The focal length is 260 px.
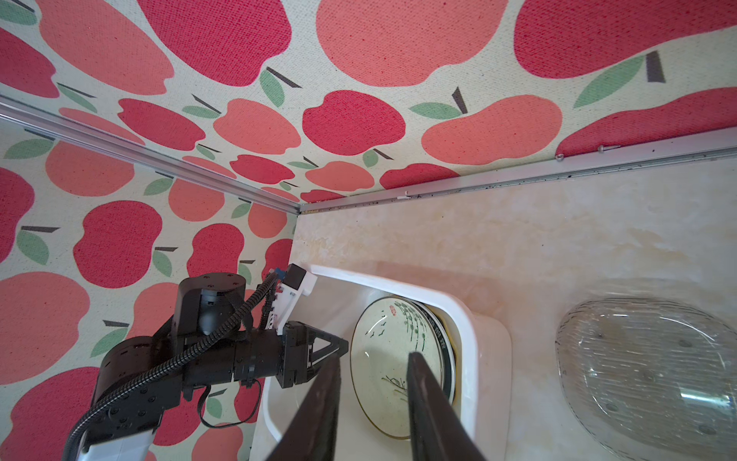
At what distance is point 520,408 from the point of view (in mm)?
326

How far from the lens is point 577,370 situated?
29.8 centimetres

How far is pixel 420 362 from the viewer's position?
0.288ft

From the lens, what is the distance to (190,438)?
2.164 feet

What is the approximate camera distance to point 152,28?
0.294 meters

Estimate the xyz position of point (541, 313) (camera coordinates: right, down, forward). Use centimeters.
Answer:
(22.4, 10.8, 33.5)

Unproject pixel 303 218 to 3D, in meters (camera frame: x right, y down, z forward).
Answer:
(-0.207, -0.016, 0.811)

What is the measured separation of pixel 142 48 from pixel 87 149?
0.407 m

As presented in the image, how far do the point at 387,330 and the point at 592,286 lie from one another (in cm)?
28.0

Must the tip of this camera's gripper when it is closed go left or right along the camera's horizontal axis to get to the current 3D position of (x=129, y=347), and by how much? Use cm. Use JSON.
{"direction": "left", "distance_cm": 23.5}

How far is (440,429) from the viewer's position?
0.062 metres

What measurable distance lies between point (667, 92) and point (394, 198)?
40.3 cm

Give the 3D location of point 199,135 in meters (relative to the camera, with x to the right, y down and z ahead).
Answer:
(-0.339, -0.166, 0.514)

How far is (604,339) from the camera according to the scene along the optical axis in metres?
0.289

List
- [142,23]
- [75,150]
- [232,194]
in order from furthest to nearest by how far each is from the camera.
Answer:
[232,194], [75,150], [142,23]

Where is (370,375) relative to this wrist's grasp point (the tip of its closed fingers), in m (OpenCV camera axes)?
(0.001, 0.179, 0.324)

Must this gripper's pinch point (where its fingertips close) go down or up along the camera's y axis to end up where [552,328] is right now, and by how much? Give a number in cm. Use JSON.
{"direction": "down", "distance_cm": 7.2}

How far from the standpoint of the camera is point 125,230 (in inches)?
23.54

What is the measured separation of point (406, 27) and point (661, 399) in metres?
0.421

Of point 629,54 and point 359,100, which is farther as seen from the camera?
point 359,100

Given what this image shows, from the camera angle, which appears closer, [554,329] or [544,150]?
[554,329]

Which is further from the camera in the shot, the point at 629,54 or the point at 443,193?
the point at 443,193

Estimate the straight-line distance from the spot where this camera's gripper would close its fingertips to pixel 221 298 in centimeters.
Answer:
23.5

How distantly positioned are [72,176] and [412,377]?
0.799m

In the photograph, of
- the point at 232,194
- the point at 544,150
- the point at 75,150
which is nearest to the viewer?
the point at 544,150

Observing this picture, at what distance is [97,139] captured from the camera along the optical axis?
55.0 cm

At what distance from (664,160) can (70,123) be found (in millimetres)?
984
